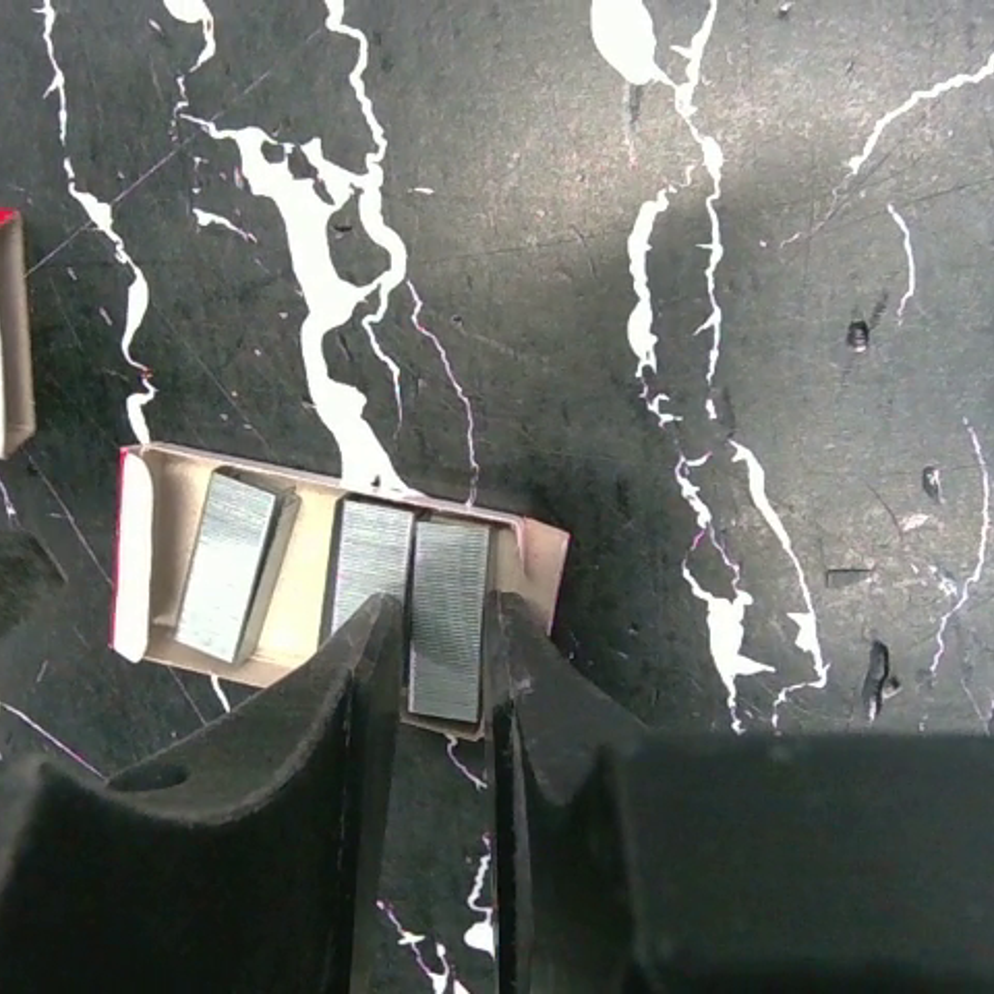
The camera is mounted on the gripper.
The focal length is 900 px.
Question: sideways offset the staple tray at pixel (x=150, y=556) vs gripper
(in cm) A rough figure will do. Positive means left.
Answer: 5

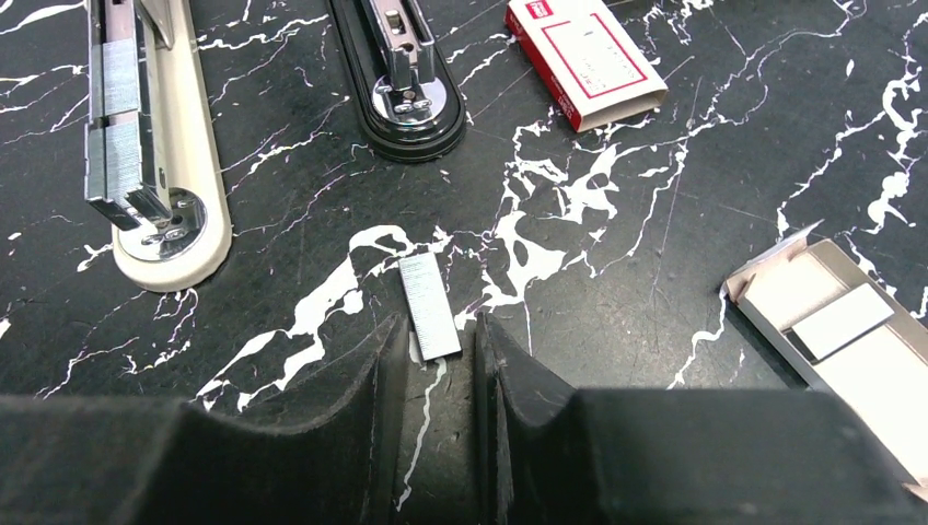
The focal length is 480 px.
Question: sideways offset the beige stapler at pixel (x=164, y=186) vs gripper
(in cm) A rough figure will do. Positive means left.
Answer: 9

